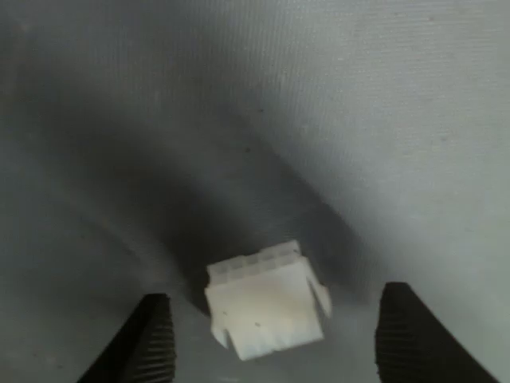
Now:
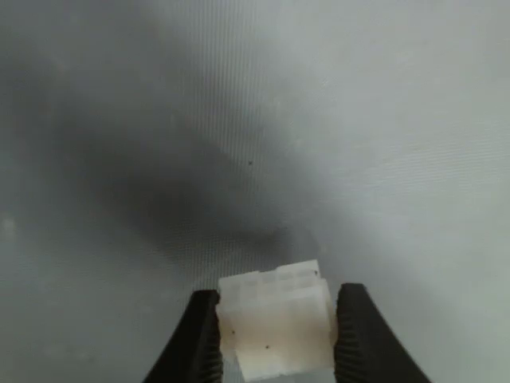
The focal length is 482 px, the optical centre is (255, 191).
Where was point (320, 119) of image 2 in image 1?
[332, 100]
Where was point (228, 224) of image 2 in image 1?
[220, 220]
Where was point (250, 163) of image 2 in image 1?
[248, 150]
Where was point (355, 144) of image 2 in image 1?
[372, 131]
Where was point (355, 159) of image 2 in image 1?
[370, 148]
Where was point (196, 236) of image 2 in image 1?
[183, 232]
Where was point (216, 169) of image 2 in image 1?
[207, 157]
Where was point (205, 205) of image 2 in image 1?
[193, 198]
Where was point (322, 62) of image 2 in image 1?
[337, 31]
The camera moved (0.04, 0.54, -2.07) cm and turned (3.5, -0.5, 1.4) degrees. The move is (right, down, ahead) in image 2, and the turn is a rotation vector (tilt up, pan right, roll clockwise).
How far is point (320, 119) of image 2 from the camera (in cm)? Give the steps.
In image 1: (332, 100)
Lens distortion: small
Without the rotation = (332, 100) rotated by (-3.5, 0.5, -1.4) degrees = (334, 128)
Disparity in x = 334 − 320 = 14 px
Pixels from centre = 334 − 255 = 79 px
Depth = (focal length × move right − pixels from centre × move ahead) ÷ disparity = (482 × 0.04 − 79 × (-2.07)) ÷ 14 = (19.28 − (-163.53)) ÷ 14 = 182.81 ÷ 14 = 13.1 cm
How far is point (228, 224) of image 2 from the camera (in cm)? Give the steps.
In image 1: (220, 220)
Lens distortion: small
Without the rotation = (220, 220) rotated by (-3.5, 0.5, -1.4) degrees = (225, 250)
Disparity in y = 250 − 224 = 26 px
Pixels from centre = 250 − 191 = 59 px
Depth = (focal length × move down − pixels from centre × move ahead) ÷ disparity = (482 × 0.54 − 59 × (-2.07)) ÷ 26 = (260.28 − (-122.13)) ÷ 26 = 382.41 ÷ 26 = 14.7 cm
